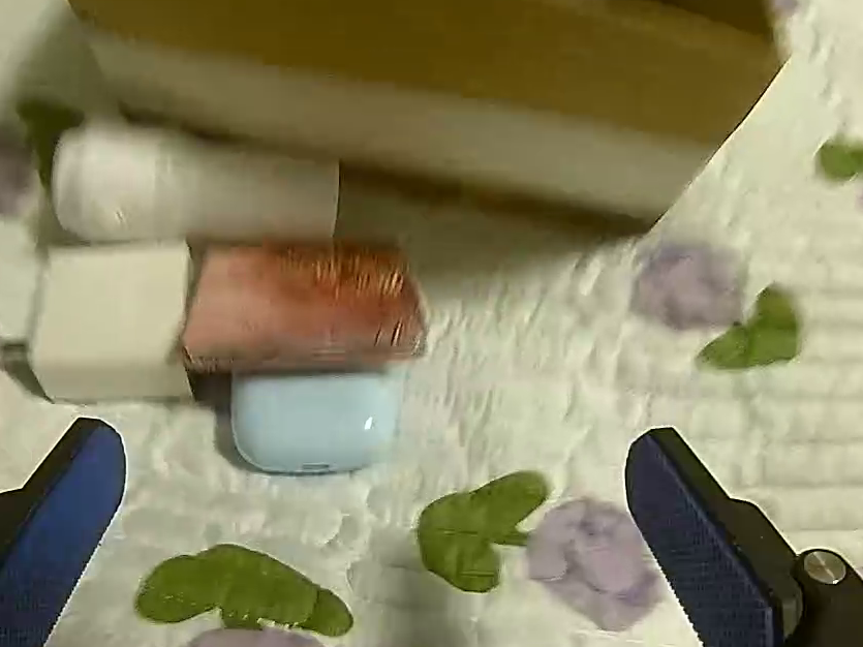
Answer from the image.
Of the open cardboard box at (408, 18) and the white block at (110, 324), the one nearer the lens is the open cardboard box.
The white cylinder at (193, 183) appears at a camera distance of 8 inches.
The camera is separated from the pale blue case at (316, 421) by 7 inches.
Seen from the camera, the red flat box at (305, 301) lies at a depth of 7 inches.
